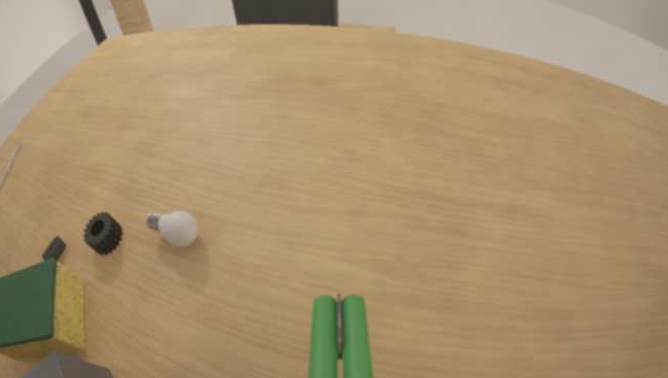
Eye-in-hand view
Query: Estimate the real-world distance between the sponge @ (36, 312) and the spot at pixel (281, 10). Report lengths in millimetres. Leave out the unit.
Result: 1807
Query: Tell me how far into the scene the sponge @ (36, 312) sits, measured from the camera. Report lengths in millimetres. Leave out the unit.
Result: 142
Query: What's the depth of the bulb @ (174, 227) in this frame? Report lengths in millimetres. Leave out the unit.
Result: 203
